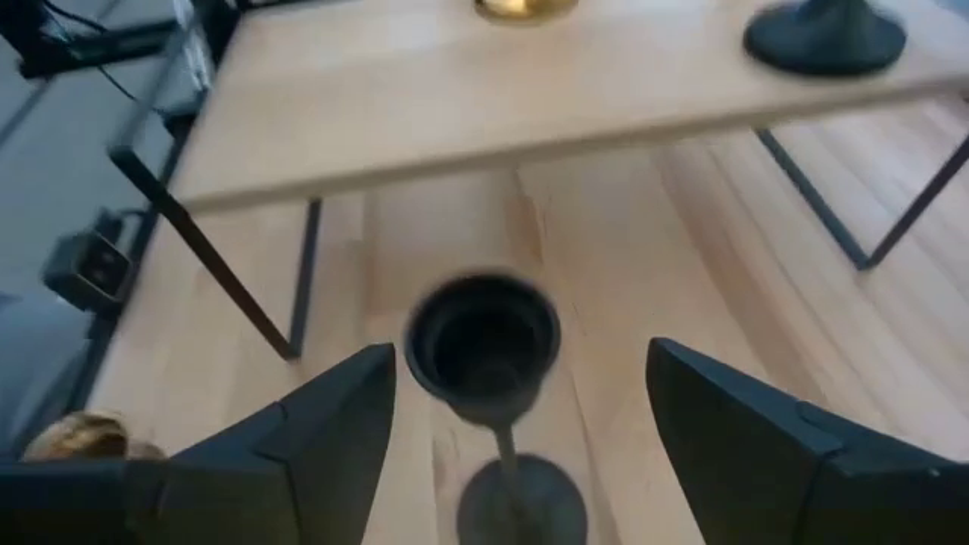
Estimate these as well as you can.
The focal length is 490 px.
[request] How far to the left or right of where the gripper is pointing is the black holder at (828, 38)?
A) right 6.0 inches
B) left 6.0 inches
[reply] A)
[request] Report the black holder at (828, 38)'s offset above or below the gripper's aim line in the gripper frame.
A) up 3.1 inches
B) down 3.1 inches
[reply] A)
[request] How far does the arm still need to advance before the fingertips are even with the black holder at (828, 38)?
A) 3.2 inches
B) 6.1 inches
C) 1.7 inches
D) 11.7 inches
[reply] B)
